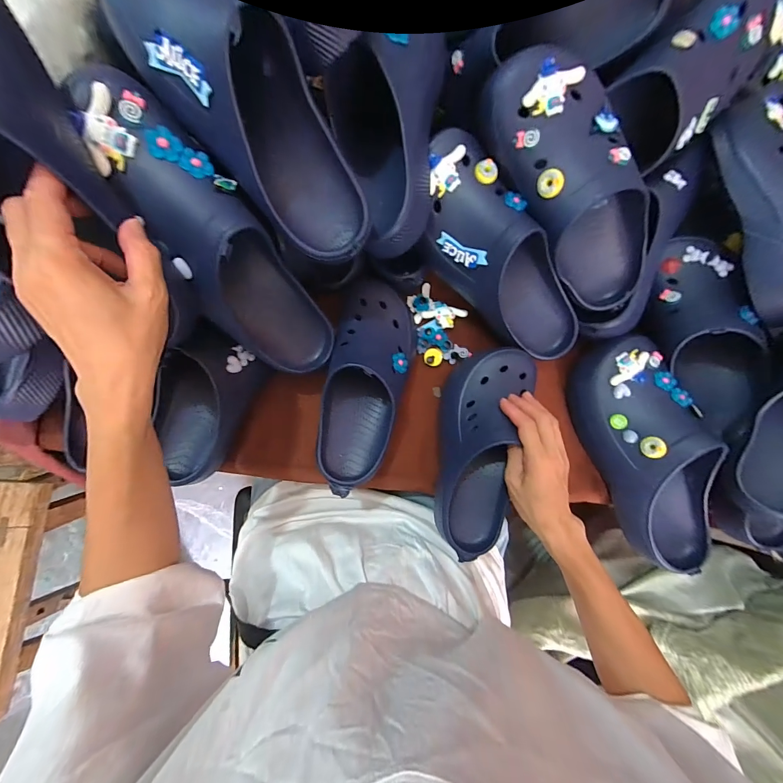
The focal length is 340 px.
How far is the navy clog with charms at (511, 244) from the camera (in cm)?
41.0
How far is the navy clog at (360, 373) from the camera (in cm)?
40.6
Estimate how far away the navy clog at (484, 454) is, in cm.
41.9
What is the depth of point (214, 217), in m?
0.283
